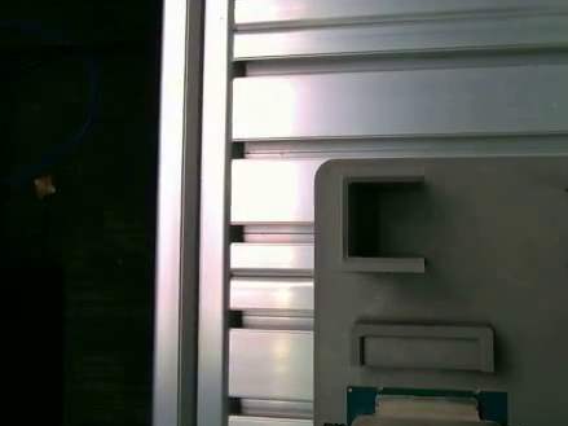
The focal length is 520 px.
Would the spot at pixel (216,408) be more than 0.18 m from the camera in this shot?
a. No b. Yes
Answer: b
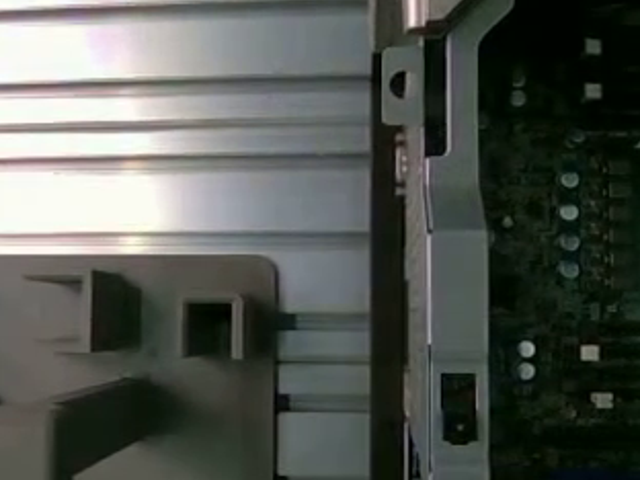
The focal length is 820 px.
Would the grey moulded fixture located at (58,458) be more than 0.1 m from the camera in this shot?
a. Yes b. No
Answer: a
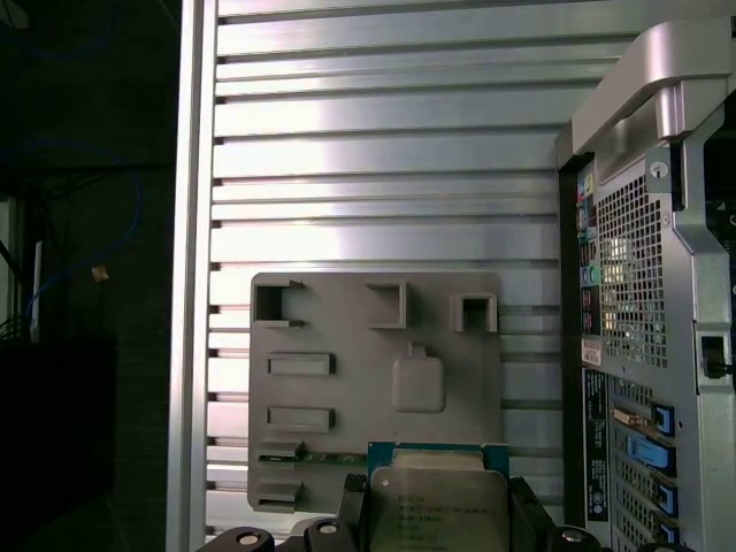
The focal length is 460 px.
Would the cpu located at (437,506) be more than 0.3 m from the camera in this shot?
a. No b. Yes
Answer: a
